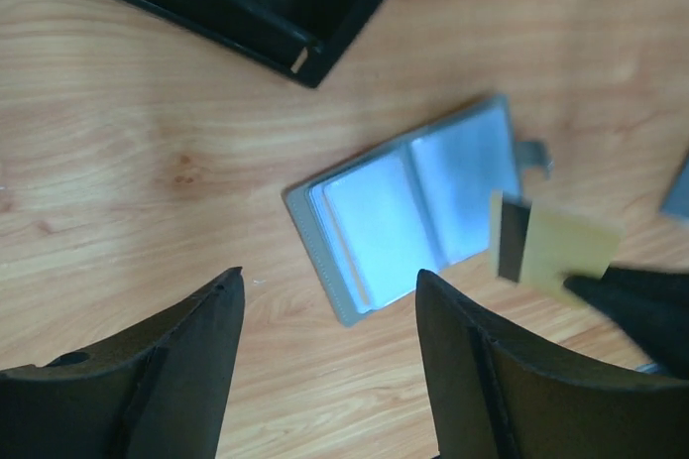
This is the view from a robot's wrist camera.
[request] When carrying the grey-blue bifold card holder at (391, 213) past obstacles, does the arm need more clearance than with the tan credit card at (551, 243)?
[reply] yes
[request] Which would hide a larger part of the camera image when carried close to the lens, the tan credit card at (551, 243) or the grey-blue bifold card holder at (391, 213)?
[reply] the grey-blue bifold card holder
